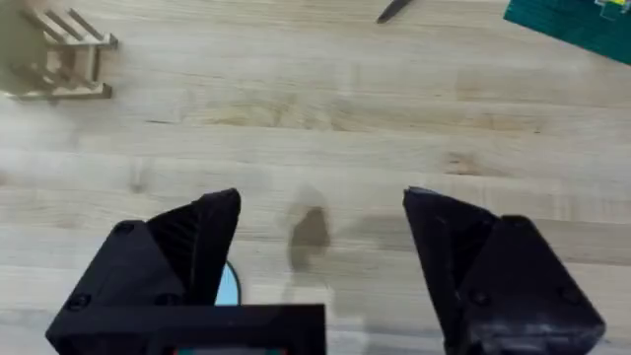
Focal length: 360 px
how far away is point <47, 35> from the camera in this shot
Measure in m.
about 0.450 metres
Point <499, 176> is how far from the camera in m?
about 0.415 metres
How far does point <323, 87> lie from the point of view of this shot in m?
about 0.444 metres
